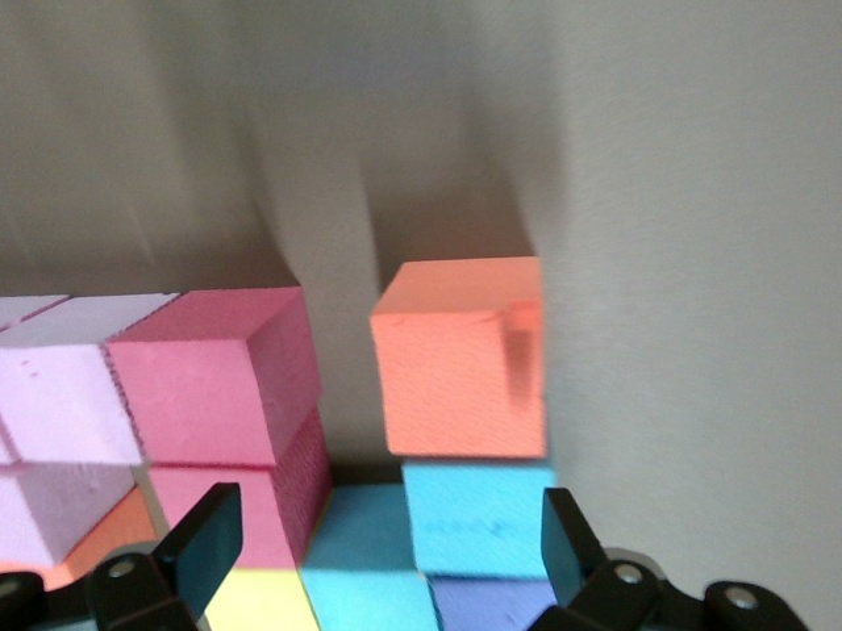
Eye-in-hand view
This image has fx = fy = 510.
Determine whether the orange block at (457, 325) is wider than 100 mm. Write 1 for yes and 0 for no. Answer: 0
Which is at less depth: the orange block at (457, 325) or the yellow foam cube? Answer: the orange block
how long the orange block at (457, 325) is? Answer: 80 mm
